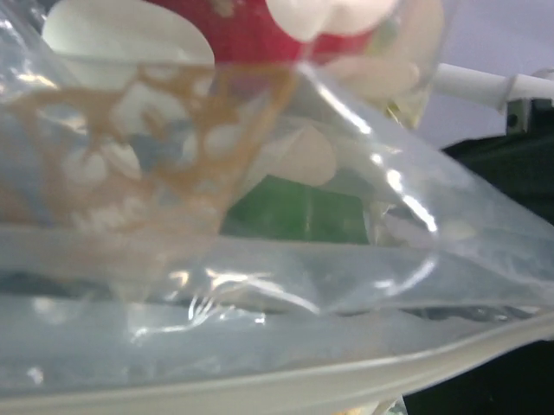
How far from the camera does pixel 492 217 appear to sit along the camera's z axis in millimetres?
120

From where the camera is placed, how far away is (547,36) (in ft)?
1.48

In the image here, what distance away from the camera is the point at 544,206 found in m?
0.12

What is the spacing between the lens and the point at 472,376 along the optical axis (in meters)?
0.07

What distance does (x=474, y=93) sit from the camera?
0.31 metres

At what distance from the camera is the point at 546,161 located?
0.12 metres
